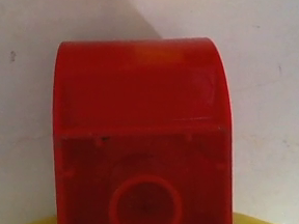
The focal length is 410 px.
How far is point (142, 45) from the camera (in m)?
0.078
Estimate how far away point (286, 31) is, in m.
0.098
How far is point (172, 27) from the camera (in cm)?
9.5
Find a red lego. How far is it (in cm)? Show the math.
Pixel: (142, 178)
Endpoints: (56, 188), (231, 183)
Apparent size = sqrt((231 - 56)**2 + (188 - 183)**2) = 175 px
Real size ~ 3.1 cm
Distance = focal length * real size / apparent size = 410 * 3.1 / 175 = 7.3 cm
